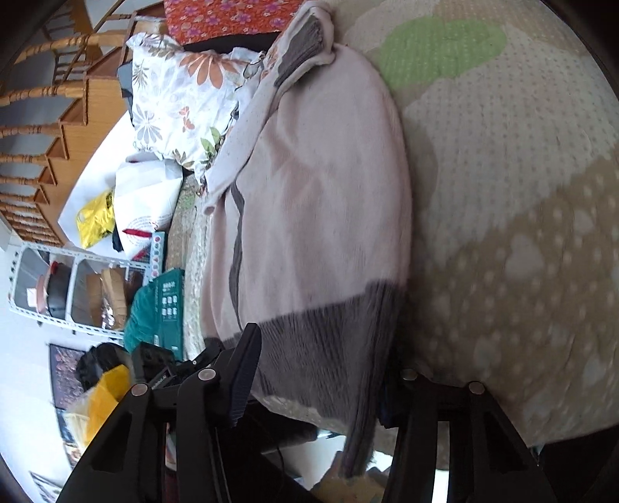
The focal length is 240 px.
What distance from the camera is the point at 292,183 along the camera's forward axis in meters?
0.16

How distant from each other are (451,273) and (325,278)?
62 mm

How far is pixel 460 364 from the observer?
0.07 metres

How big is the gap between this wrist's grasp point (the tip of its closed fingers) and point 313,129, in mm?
146

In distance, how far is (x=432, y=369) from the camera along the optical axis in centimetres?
7.8

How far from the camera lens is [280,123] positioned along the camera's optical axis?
19.8 centimetres

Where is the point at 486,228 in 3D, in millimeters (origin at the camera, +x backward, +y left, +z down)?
(-65, -63, -14)

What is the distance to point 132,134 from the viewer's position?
69.1 centimetres

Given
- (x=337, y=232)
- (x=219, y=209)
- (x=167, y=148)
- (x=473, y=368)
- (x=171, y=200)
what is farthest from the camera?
(x=171, y=200)

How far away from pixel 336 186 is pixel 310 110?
0.10 m

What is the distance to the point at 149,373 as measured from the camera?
0.871 feet

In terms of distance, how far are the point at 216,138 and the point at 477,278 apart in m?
0.67

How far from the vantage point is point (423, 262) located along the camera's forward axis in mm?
88

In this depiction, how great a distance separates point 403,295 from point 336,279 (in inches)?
1.36

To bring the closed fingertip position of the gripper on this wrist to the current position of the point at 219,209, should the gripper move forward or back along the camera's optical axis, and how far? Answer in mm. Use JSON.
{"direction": "forward", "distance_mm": 248}

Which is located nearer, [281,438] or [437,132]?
[437,132]

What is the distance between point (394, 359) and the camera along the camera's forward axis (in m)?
0.08

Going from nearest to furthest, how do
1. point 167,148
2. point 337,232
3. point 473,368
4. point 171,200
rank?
1. point 473,368
2. point 337,232
3. point 167,148
4. point 171,200

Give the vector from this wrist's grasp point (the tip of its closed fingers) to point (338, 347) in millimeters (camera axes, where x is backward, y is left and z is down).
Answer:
(25, -14, 0)

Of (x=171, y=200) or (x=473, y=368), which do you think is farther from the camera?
(x=171, y=200)

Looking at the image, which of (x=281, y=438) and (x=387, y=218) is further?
(x=281, y=438)

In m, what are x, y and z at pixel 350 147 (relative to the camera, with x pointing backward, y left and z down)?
(-0.124, -0.026, -0.069)

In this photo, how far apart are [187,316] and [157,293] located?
258 mm

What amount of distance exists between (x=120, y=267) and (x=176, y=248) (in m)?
0.46

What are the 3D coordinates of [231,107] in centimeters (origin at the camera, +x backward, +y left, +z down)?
(-47.5, 18.3, -39.6)

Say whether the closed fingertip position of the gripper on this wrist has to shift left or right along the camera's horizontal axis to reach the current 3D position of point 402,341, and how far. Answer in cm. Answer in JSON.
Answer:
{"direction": "right", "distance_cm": 4.0}

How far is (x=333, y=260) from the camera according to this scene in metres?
0.12
